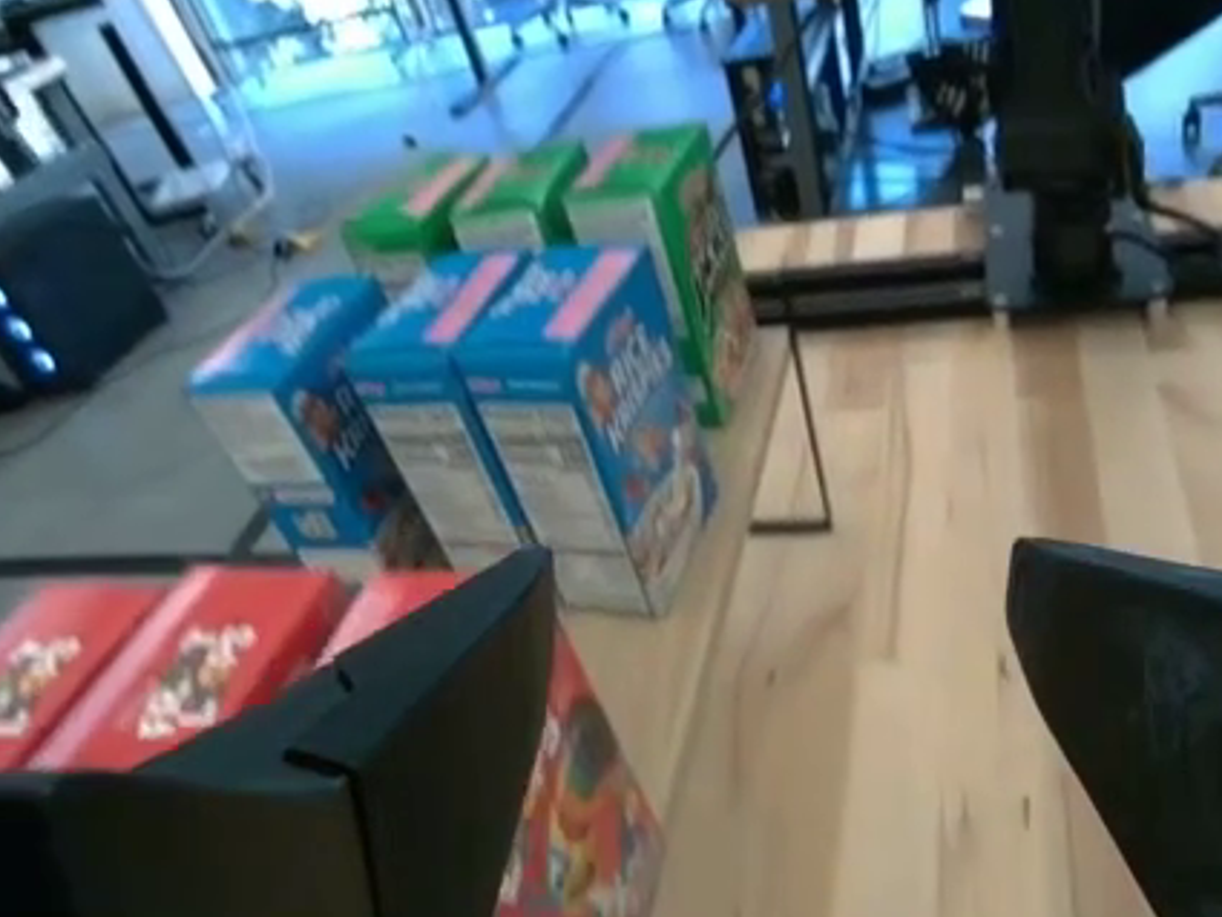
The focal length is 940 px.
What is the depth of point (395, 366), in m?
0.31
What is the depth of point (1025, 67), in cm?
60.6
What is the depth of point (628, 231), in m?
0.38
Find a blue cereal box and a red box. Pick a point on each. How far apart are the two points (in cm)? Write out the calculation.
Blue cereal box: at (564, 357), depth ~ 28.4 cm
Red box: at (4, 699), depth ~ 21.1 cm
Gap in the image plane ~ 14.5 cm
Depth gap = 28.4 - 21.1 = 7.3 cm
Distance = sqrt(gap in the image plane**2 + depth gap**2) = sqrt(14.5**2 + 7.3**2) = 16.2 cm
